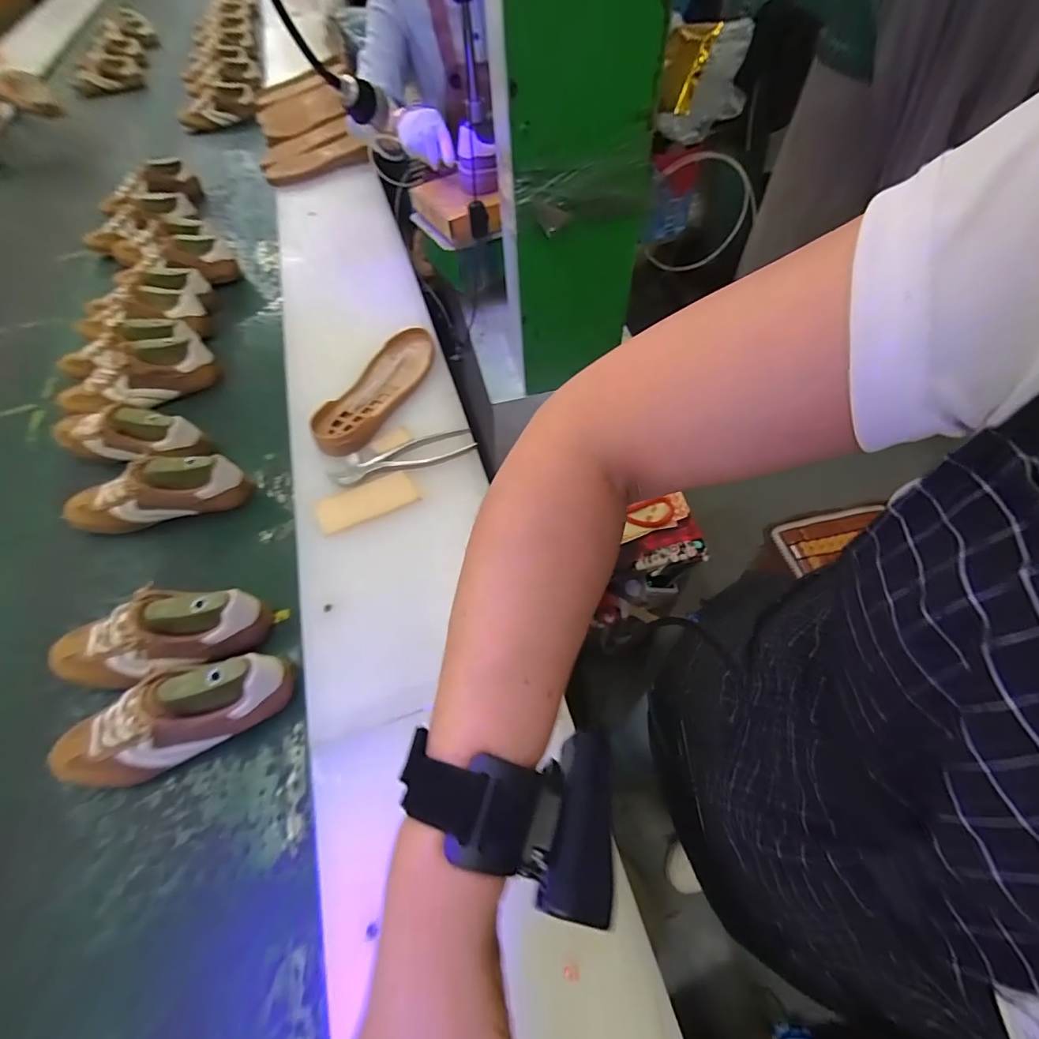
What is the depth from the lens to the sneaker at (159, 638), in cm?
53.4
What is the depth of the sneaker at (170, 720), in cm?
48.0
